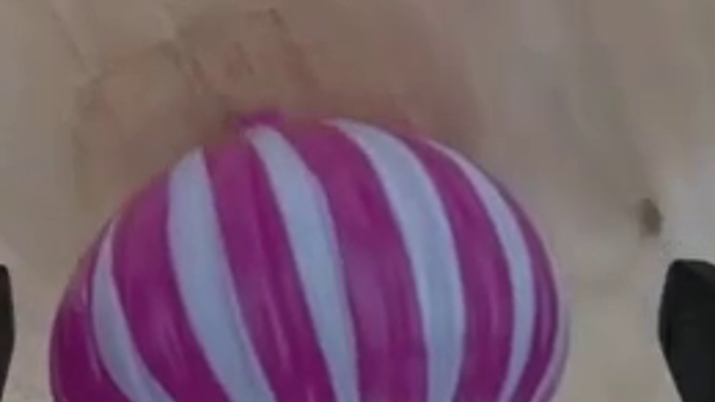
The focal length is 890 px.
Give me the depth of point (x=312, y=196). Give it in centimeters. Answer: 8.5 cm
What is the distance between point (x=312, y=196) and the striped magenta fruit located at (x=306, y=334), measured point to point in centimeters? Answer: 1.3 cm
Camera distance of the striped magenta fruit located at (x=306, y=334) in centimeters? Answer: 8.1 cm
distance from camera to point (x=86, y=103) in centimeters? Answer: 11.6 cm
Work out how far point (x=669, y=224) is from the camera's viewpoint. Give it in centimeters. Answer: 12.9 cm
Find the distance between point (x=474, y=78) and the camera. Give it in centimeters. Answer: 11.7 cm
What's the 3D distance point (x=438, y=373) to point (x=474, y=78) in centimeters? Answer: 4.5 cm
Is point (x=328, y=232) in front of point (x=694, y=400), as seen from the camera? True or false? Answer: true
